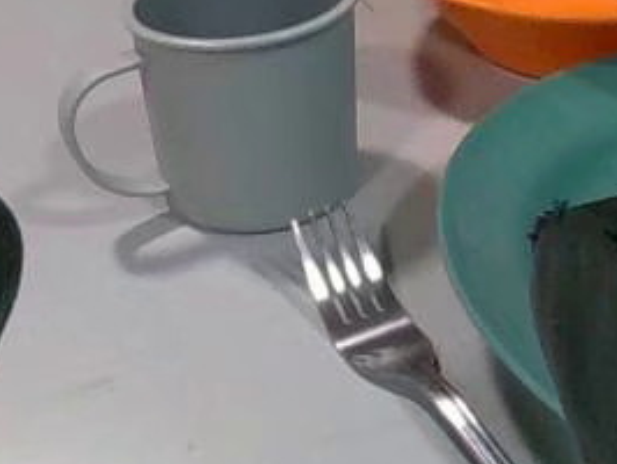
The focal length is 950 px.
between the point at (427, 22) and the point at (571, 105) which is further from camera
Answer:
the point at (427, 22)
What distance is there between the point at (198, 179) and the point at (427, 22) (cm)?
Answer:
around 18.7 centimeters
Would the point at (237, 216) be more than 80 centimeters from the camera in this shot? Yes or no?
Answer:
no
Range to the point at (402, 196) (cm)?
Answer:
around 35.3 centimeters
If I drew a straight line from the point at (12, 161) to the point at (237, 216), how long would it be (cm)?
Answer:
around 11.8 centimeters
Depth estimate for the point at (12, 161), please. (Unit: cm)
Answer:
around 39.0 centimeters
